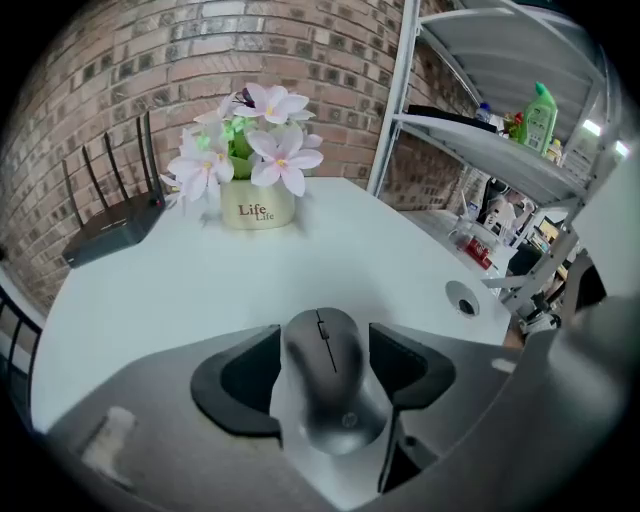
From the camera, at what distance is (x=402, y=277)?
18.4 cm

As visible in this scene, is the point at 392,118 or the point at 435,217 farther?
the point at 435,217

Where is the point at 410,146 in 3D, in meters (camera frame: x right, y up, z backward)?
(0.389, 0.466, -0.536)

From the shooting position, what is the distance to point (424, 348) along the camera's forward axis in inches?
2.44

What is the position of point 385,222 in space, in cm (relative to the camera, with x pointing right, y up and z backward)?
(12.8, 5.9, -29.3)

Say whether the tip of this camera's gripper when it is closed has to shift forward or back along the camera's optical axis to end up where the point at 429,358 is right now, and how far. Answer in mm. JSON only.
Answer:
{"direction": "back", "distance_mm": 56}

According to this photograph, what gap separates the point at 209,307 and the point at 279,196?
0.17 meters

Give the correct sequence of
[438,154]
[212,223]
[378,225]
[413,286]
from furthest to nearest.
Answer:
[438,154] > [378,225] > [212,223] > [413,286]

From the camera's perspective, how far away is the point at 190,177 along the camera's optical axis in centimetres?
11.3

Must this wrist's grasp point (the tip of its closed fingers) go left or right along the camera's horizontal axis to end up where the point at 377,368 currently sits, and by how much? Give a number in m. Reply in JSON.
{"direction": "right", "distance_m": 0.032}

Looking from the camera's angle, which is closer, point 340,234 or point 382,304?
point 382,304

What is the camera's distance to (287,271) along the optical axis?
0.564 feet

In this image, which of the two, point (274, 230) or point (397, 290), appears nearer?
point (397, 290)

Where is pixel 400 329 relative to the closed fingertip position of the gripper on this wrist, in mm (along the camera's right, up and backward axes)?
(44, 1, 23)

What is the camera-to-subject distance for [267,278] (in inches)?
6.33

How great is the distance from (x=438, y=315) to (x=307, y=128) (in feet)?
1.72

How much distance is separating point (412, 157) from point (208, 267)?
839mm

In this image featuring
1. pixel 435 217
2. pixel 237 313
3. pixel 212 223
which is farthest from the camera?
pixel 435 217

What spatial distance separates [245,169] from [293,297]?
160 mm

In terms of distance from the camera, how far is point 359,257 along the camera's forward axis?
0.20 meters

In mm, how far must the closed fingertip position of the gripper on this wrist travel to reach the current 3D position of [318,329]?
13

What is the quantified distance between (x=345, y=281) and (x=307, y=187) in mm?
308

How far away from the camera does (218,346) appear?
67 mm

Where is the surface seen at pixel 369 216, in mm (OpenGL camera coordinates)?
(97, 72, -303)

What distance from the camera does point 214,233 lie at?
20.6cm

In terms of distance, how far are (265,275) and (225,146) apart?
14.2cm

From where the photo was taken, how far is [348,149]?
0.46 m
